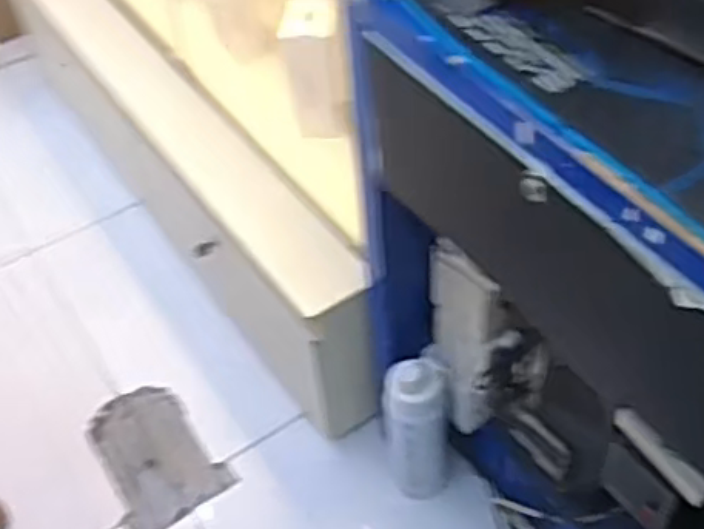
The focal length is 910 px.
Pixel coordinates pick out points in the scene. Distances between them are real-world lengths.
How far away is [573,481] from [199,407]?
66.9 cm

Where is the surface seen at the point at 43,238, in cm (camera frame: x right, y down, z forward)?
(-60.2, -5.1, 182.5)

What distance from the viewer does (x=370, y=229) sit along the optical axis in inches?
41.58

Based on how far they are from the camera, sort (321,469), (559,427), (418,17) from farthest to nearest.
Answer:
(321,469) → (559,427) → (418,17)

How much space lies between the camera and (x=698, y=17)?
730 millimetres

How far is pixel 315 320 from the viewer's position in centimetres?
121.7

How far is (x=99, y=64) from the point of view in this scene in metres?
1.60

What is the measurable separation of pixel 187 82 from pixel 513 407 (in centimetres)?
76.0

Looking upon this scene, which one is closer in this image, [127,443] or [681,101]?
[681,101]

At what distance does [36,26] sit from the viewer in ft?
6.34

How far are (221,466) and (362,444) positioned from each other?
0.22 meters

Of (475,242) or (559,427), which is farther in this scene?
(559,427)

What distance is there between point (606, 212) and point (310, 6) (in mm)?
794

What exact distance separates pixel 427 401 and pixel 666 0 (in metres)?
0.65

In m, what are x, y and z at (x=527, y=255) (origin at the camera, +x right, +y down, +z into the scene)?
(0.158, -0.008, 0.813)

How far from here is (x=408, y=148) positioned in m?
0.89

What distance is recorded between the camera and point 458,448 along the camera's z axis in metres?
1.39

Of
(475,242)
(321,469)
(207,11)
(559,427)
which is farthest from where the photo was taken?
(207,11)

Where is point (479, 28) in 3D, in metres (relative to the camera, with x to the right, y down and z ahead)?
(0.105, -0.194, 0.745)

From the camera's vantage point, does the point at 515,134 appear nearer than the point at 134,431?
Yes

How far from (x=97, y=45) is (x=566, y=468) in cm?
110.2

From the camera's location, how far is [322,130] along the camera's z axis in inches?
53.94

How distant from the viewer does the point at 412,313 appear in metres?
1.17
